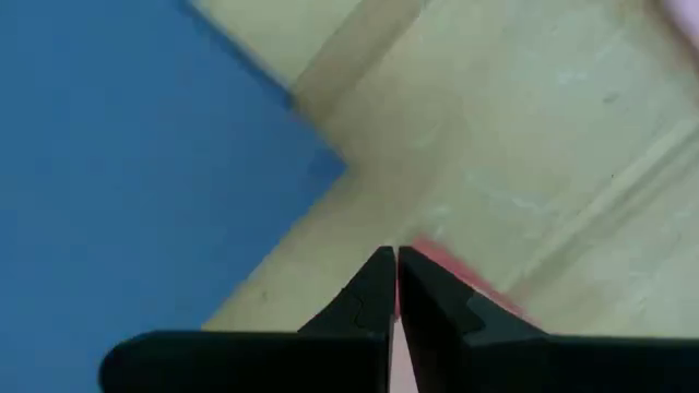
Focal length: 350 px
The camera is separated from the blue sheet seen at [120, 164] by 11.2 centimeters.
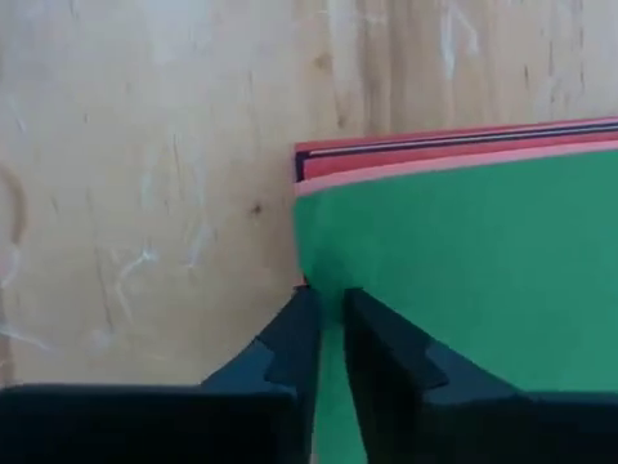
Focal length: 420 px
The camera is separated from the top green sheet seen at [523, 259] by 11.2 centimeters.
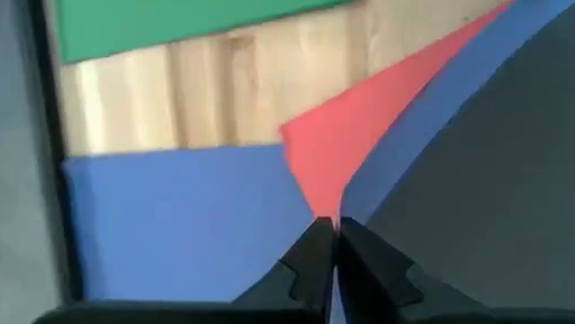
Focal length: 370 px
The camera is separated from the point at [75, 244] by 38.7 centimeters.
